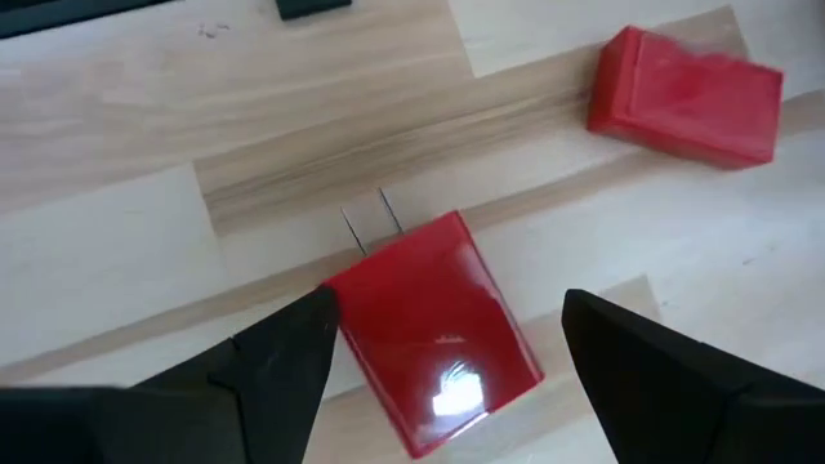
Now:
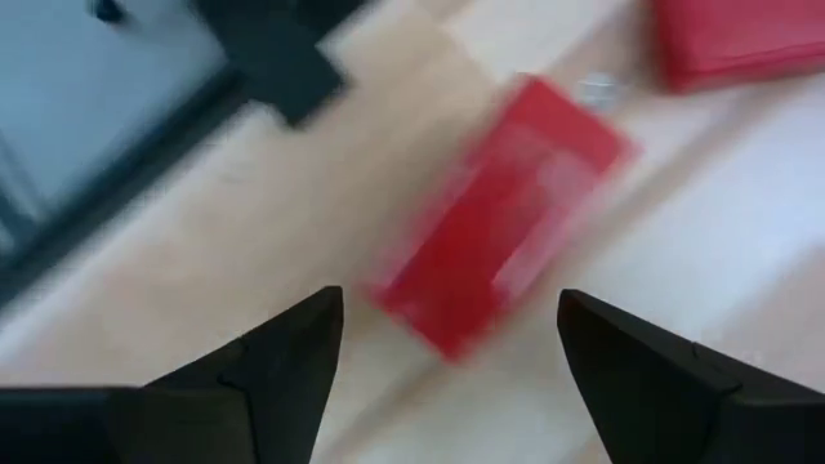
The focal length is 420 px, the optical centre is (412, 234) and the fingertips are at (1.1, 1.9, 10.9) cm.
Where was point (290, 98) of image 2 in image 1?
out of view
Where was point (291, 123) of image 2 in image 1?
[284, 16]
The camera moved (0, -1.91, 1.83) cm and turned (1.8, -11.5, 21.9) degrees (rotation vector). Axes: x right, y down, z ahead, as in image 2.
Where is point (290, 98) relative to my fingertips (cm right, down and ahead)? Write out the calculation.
Match in image 1: out of view, so can't triangulate
Estimated depth: about 13.0 cm
Right of the camera = (x - centre x) * depth / focal length = (290 - 412) * 13.0 / 420 = -3.8 cm
Down from the camera = (y - centre y) * depth / focal length = (98 - 234) * 13.0 / 420 = -4.2 cm
Offset = (right, down, depth) - fingertips = (-3.8, -4.2, 13.0) - (1.1, 1.9, 10.9) = (-4.9, -6.1, 2.1) cm
Between the fingers? no
